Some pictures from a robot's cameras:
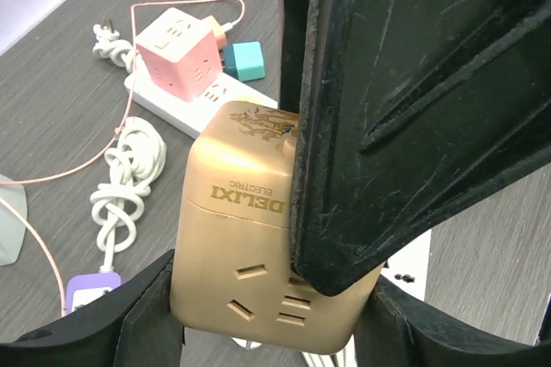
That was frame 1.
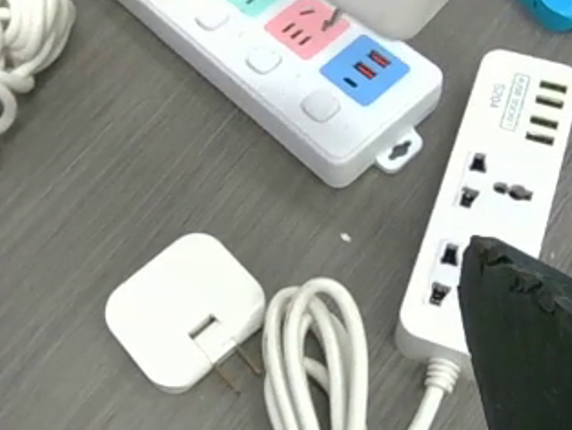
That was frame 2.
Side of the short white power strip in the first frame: left.
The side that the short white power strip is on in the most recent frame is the right.
